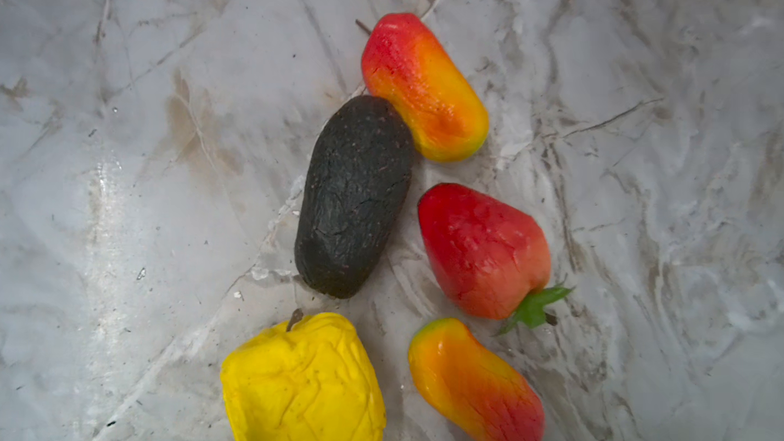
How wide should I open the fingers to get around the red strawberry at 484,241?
Approximately 55 mm.
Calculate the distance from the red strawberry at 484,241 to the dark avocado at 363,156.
I'd say 69 mm.
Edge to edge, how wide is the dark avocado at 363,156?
44 mm or so.
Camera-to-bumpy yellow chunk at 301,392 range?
It's 138 mm away.
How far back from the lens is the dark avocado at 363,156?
That's 162 mm.
